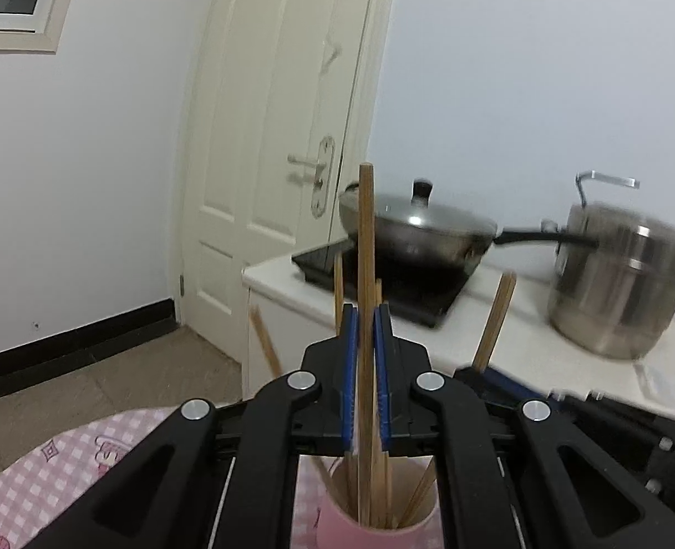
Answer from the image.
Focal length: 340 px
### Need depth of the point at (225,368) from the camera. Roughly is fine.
The camera is 145 cm from the point at (225,368).

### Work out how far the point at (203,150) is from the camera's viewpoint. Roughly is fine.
Estimated at 130 cm.

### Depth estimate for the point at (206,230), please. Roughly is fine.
About 140 cm.

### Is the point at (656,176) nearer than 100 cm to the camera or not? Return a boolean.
True

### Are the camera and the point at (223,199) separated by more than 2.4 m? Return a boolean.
False

